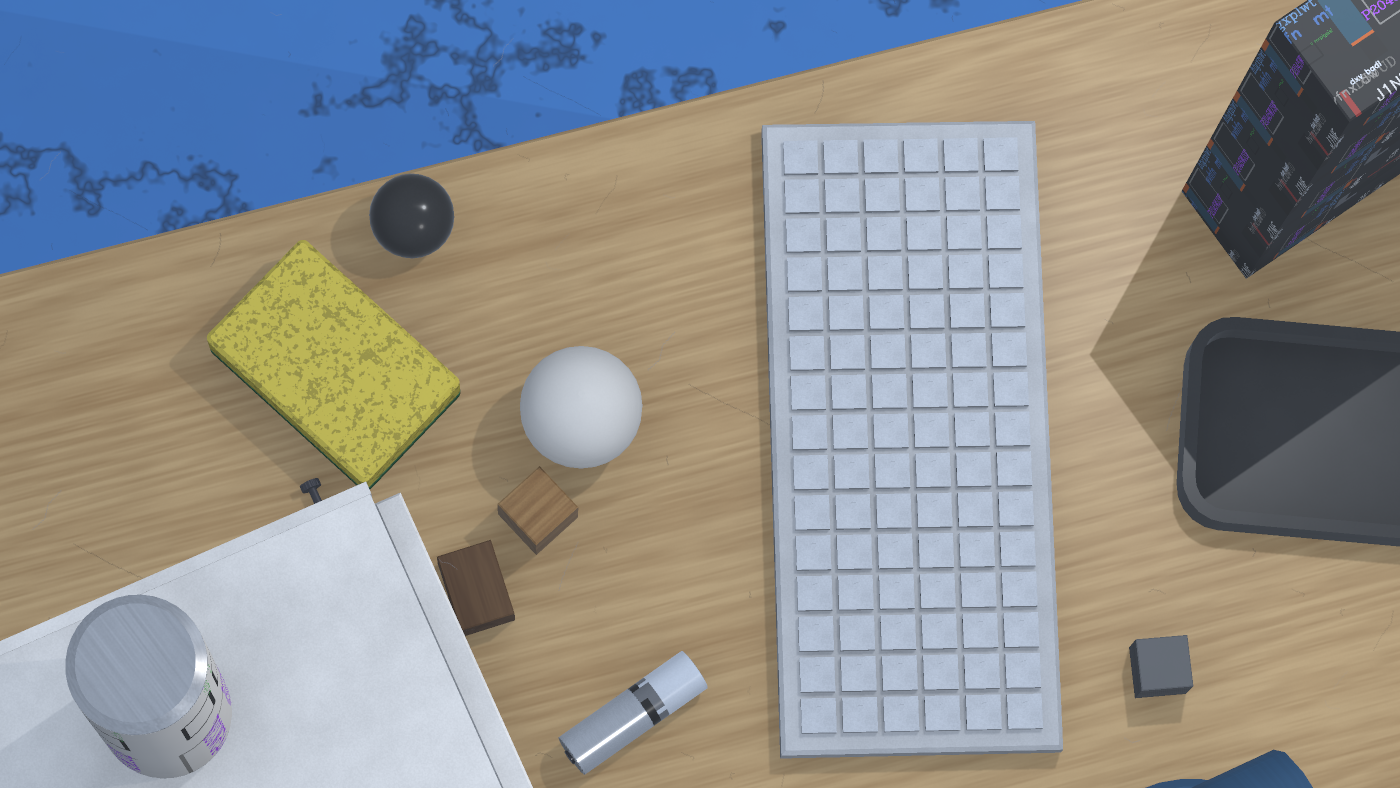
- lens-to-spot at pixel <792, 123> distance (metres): 2.02
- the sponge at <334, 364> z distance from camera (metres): 1.96
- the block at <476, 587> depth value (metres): 1.94
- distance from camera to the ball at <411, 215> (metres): 1.96
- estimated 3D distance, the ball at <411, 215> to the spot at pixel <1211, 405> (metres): 0.39
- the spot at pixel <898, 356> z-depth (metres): 1.98
